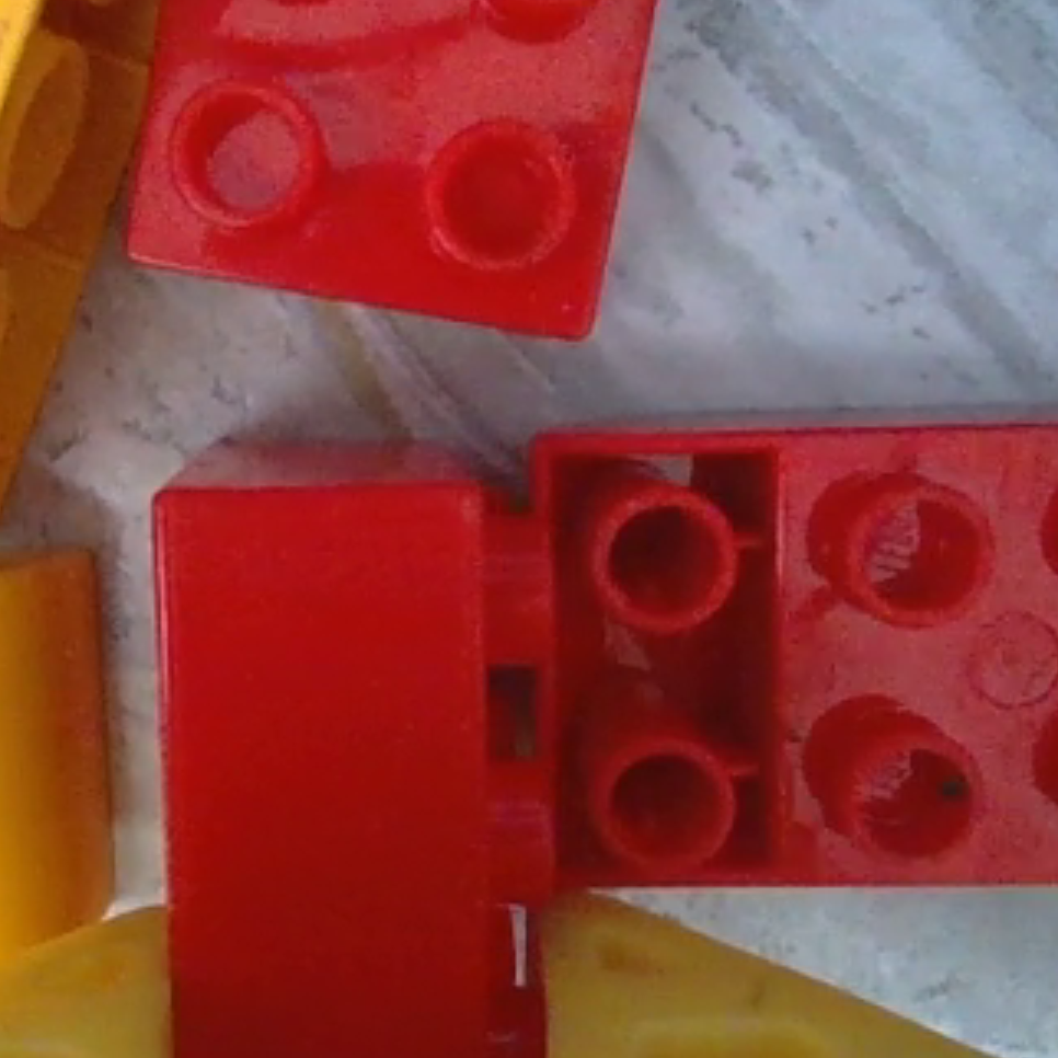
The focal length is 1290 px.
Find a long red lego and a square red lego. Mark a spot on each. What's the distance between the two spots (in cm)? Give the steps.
Long red lego: pixel (964, 645), depth ~ 8.5 cm
Square red lego: pixel (402, 57), depth ~ 8.2 cm
Gap across the image ~ 5.4 cm
Depth gap = 8.5 - 8.2 = 0.3 cm
Total distance = sqrt(gap across the image**2 + depth gap**2) = sqrt(5.4**2 + 0.3**2) = 5.4 cm
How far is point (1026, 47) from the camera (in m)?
0.098
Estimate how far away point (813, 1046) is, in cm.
6.9
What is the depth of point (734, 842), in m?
0.090
